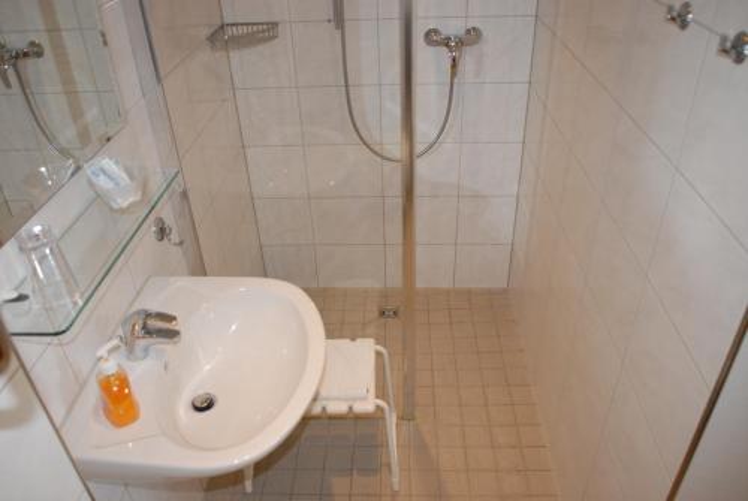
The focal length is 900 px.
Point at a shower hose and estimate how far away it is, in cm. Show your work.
Location: (353, 115)
Opposite edges: (343, 72), (446, 127)
Apparent size = sqrt((446 - 343)^2 + (127 - 72)^2) = 117 px
Physical size ≈ 35.8 cm
Depth = focal length * physical size / apparent size = 900 * 35.8 / 117 = 275.4 cm
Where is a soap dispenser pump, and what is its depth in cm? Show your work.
Location: (115, 389)
Opposite edges: (105, 346), (126, 425)
Apparent size = sqrt((126 - 105)^2 + (425 - 346)^2) = 82 px
Physical size ≈ 15.8 cm
Depth = focal length * physical size / apparent size = 900 * 15.8 / 82 = 173.4 cm
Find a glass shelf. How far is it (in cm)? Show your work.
Location: (89, 256)
Opposite edges: (20, 334), (165, 169)
Apparent size = sqrt((165 - 20)^2 + (334 - 169)^2) = 220 px
Physical size ≈ 43.0 cm
Depth = focal length * physical size / apparent size = 900 * 43.0 / 220 = 175.9 cm
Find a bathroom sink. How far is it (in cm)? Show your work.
Location: (216, 364)
Opposite edges: (84, 474), (311, 304)
Apparent size = sqrt((311 - 84)^2 + (474 - 304)^2) = 284 px
Physical size ≈ 61.8 cm
Depth = focal length * physical size / apparent size = 900 * 61.8 / 284 = 195.8 cm
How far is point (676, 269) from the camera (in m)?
1.712
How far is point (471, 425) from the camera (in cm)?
278.1
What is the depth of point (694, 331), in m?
1.647
